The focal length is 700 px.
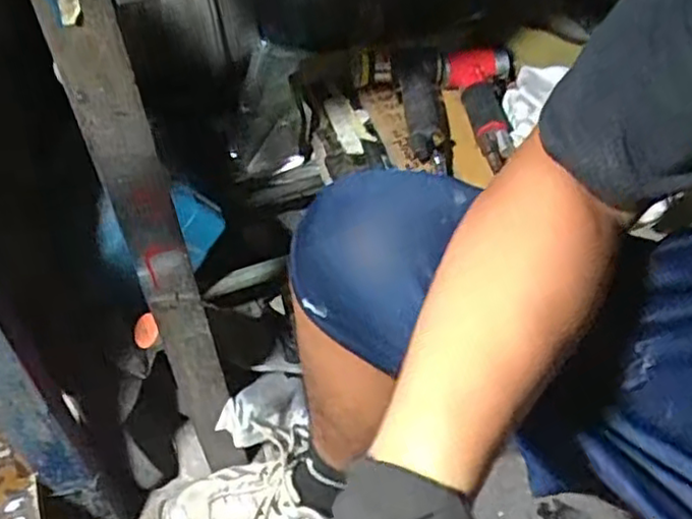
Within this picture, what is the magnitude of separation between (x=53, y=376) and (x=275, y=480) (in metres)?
0.261

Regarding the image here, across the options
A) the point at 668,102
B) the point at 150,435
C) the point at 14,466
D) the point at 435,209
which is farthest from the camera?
the point at 150,435

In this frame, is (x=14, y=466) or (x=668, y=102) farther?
(x=14, y=466)

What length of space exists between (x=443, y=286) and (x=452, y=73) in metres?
0.502

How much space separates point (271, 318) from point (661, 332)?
0.610 metres

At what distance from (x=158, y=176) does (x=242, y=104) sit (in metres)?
0.714

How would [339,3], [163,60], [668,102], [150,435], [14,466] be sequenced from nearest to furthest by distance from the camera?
1. [668,102]
2. [14,466]
3. [150,435]
4. [163,60]
5. [339,3]

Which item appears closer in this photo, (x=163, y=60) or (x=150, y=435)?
(x=150, y=435)

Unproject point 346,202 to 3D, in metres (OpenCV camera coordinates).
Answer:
(0.000, -0.036, 0.436)

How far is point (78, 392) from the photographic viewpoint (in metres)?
0.758

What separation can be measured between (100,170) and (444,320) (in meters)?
0.315

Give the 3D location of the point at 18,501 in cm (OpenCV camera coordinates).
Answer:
(-32.1, 23.7, 68.5)

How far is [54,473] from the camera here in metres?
0.709

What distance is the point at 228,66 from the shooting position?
1.131 metres

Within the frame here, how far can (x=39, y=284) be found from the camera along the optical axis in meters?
0.754

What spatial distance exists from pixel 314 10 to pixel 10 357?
2.691ft

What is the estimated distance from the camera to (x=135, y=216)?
568 mm

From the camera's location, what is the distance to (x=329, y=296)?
0.456 m

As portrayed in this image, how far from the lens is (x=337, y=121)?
78.8cm

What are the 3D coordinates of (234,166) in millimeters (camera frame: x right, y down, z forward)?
(-214, -179, 1343)

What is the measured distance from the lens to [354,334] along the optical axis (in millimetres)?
468

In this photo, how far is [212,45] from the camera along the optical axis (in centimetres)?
105.7
